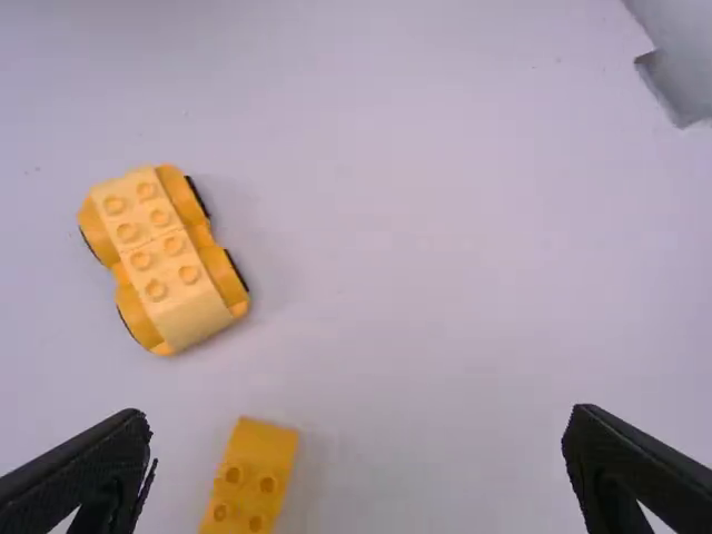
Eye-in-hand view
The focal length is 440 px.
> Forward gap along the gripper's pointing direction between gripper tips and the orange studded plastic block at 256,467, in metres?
0.073 metres from the fingertips.
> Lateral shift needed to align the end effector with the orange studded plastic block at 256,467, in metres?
Should be 0.049 metres to the left.
